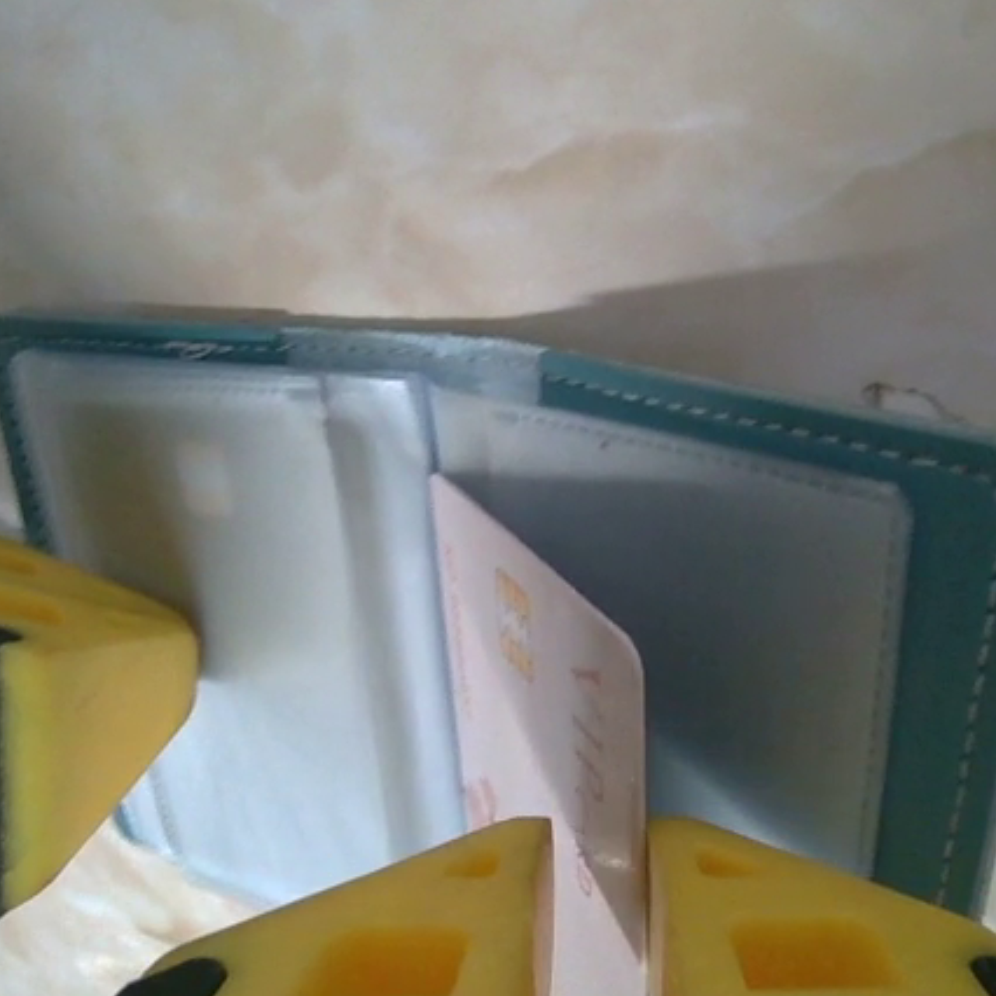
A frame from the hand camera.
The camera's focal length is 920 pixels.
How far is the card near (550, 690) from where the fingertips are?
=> 0.019 meters
